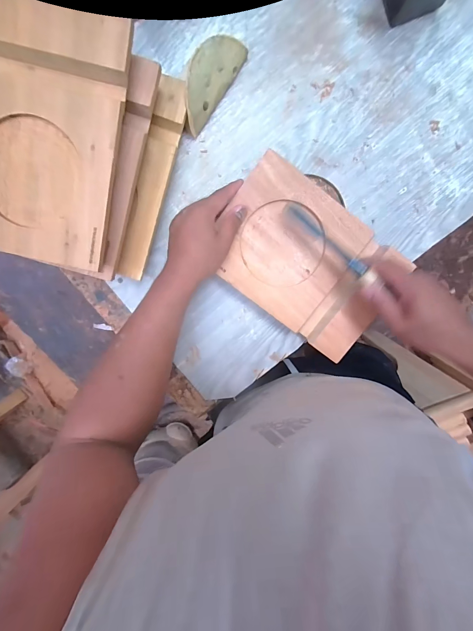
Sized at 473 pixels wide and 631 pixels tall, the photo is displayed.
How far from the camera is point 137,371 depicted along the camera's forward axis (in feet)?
1.092

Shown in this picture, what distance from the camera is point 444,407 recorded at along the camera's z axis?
0.813m

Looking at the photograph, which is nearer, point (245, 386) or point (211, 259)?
point (211, 259)

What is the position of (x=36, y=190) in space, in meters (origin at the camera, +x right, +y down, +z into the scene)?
(-0.222, -0.138, 0.328)

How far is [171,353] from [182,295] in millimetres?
75

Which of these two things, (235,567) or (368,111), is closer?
(235,567)

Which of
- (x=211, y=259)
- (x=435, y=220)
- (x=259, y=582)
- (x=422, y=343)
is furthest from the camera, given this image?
(x=435, y=220)

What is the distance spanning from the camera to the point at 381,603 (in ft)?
0.411

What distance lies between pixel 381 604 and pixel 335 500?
4.4 cm

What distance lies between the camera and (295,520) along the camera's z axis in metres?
0.160

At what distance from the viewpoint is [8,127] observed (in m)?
0.314

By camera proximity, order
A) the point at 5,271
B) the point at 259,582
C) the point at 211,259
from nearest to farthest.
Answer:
the point at 259,582 < the point at 211,259 < the point at 5,271

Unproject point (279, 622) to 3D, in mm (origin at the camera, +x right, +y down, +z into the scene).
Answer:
(18, 132, 127)

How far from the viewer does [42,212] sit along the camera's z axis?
33.4cm

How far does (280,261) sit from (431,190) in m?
0.239

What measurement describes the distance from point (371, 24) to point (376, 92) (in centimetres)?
8.2

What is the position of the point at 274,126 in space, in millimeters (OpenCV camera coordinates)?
(53, -260, 407)

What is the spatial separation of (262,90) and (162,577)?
0.509 meters

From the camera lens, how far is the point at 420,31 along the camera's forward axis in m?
0.389

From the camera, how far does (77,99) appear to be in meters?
0.308

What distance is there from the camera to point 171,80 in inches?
14.26

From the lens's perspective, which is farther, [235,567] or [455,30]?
[455,30]

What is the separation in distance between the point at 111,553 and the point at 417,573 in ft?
0.511
